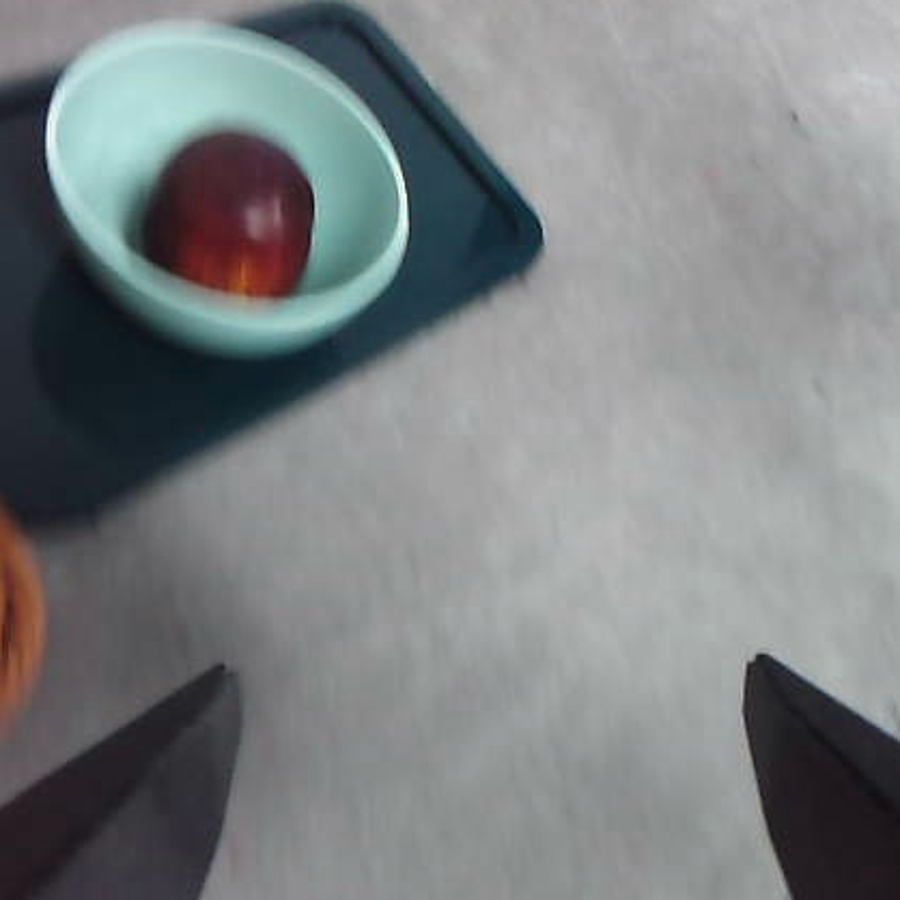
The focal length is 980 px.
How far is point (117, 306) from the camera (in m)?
0.358
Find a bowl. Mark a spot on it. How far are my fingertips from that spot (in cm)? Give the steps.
Where the fingertips would meet: at (504, 688), depth ≈ 12.3 cm
Bowl: at (343, 138), depth ≈ 37.8 cm
Ahead = object depth - fingertip depth = 37.8 - 12.3 = 25.5 cm
Right of the fingertips ≈ -6.0 cm
Down from the fingertips ≈ -15.1 cm
Straight-line distance = √(ahead² + right² + down²) = √(25.5² + (-6.0)² + (-15.1)²) = 30.2 cm
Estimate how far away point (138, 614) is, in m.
0.314
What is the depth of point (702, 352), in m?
0.476
